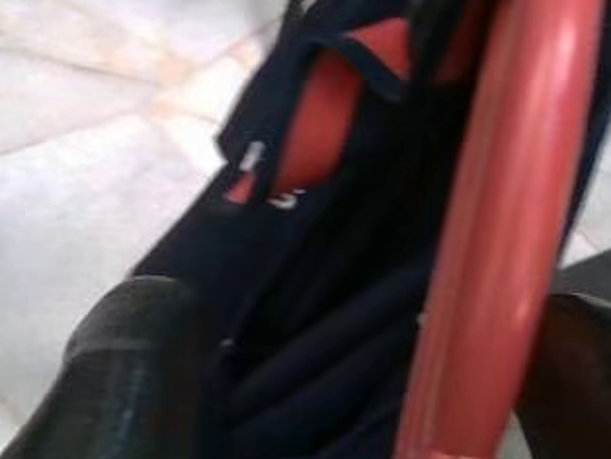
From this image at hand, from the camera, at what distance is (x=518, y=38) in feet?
0.285

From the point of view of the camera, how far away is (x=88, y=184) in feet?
2.937

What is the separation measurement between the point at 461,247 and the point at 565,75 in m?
0.021

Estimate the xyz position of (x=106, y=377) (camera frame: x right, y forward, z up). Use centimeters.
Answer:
(-1.8, 7.1, -1.3)

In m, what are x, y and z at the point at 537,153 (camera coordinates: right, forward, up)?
(0.024, 0.083, 0.008)

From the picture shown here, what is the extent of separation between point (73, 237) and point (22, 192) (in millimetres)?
79

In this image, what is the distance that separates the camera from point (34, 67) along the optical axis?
3.107 feet

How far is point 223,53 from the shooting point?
102.1cm

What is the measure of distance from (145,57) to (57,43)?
0.108m

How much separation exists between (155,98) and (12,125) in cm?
17.0

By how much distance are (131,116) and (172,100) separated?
2.19 inches

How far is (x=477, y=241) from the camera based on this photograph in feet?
0.277

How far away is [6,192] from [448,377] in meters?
0.858

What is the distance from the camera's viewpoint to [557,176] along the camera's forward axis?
0.084 meters

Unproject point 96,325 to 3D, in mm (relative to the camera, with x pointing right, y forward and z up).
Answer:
(-22, 83, -10)

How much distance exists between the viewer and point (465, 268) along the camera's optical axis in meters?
0.085

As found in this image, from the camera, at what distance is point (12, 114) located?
2.995 ft

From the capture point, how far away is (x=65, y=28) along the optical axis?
982 mm
